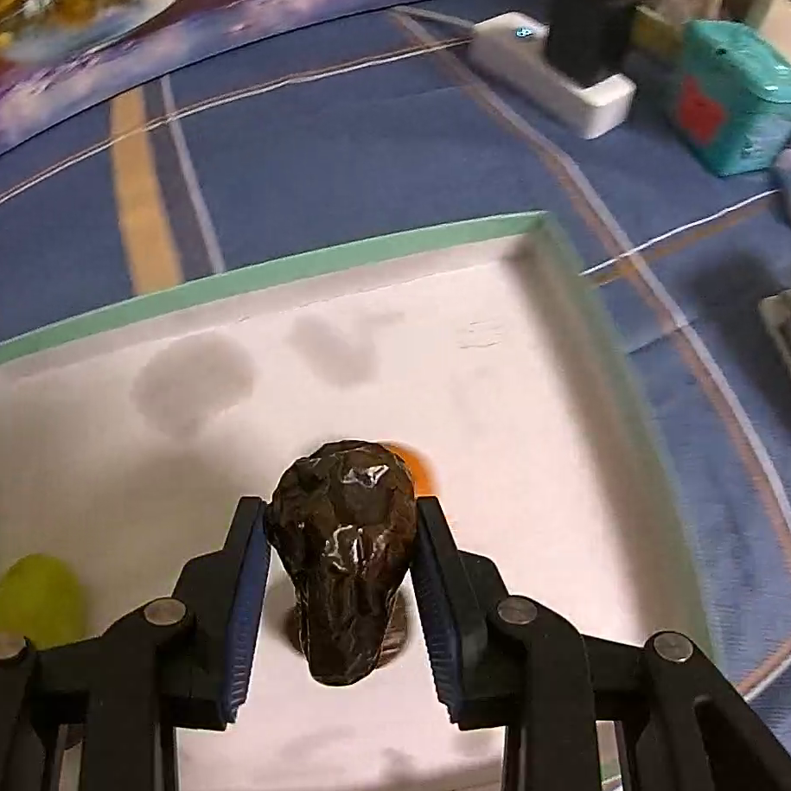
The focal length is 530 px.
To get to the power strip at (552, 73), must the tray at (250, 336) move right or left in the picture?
Right.
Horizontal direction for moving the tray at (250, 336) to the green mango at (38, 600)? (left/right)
Left.
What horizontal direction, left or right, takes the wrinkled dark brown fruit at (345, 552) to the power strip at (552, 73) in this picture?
Right.
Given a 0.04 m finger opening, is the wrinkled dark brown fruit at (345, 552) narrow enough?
Yes.
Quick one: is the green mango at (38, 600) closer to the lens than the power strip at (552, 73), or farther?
Closer.
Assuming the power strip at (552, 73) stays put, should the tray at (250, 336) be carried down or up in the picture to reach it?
Up.
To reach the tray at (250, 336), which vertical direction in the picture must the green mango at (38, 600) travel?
Up.
